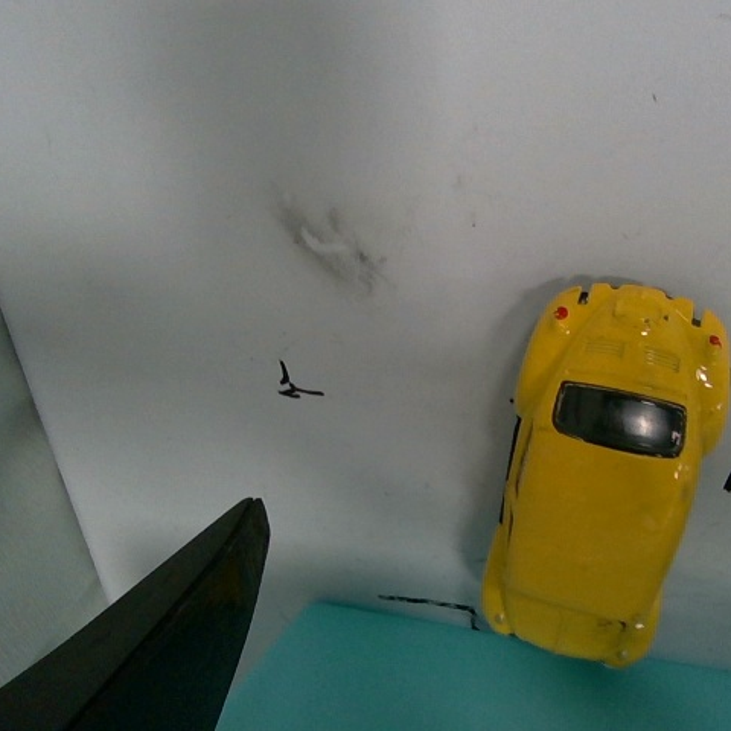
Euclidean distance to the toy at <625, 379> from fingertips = 1.6 inches
